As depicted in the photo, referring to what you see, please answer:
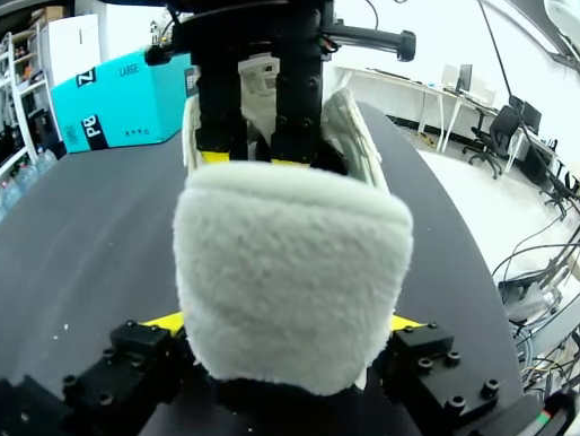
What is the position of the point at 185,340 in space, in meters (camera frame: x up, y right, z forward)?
(-0.045, -0.039, 0.074)

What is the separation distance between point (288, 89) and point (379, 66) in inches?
125.37

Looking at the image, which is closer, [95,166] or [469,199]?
[95,166]

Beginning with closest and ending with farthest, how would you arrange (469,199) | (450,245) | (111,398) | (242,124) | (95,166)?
(111,398) → (242,124) → (450,245) → (95,166) → (469,199)

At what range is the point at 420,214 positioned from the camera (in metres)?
0.219

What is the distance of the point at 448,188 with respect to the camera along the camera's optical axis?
1780mm

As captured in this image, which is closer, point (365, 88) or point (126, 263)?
point (126, 263)

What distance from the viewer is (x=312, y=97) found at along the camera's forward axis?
0.104 meters

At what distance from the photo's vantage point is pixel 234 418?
0.085m

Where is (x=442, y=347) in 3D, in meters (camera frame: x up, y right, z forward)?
(-0.043, 0.052, 0.059)

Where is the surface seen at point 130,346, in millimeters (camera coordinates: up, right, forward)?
(-42, -52, 56)

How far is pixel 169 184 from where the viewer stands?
0.772 feet

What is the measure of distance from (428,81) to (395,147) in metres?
2.959

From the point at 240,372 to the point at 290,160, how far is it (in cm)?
10.1

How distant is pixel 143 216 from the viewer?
0.194 m

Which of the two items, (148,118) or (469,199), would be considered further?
(469,199)

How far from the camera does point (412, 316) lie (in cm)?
13.4

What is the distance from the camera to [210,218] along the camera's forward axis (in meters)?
0.048

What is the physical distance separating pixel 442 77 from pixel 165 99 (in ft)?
11.429

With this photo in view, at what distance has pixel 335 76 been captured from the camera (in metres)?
2.619

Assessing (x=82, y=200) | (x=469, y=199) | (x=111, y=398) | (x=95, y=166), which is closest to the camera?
(x=111, y=398)

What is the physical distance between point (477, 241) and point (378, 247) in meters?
1.835

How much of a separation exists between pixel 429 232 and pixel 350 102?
0.502ft
